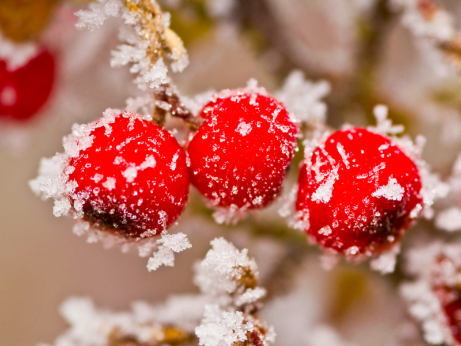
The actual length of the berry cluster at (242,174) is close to 2 cm.
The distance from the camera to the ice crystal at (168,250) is 5 cm.
